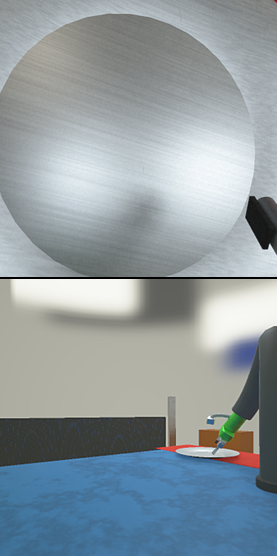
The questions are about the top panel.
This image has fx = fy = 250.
Q: Give me the range from the camera to the plate at (130, 135). (in inches) Return JSON.
A: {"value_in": 5.2}
Q: distance camera the surface at (151, 151)
(in inches) Return JSON.
A: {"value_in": 5.3}
Q: The surface at (2, 96) is how far from the camera (inches)? Return JSON.
A: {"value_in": 4.7}
Q: depth from camera for the surface at (55, 36)
(in inches) Return JSON.
A: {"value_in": 5.2}
Q: Between the surface at (2, 96) and the plate at (130, 135), what's the distance (inches)? Return JSON.
A: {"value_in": 2.6}
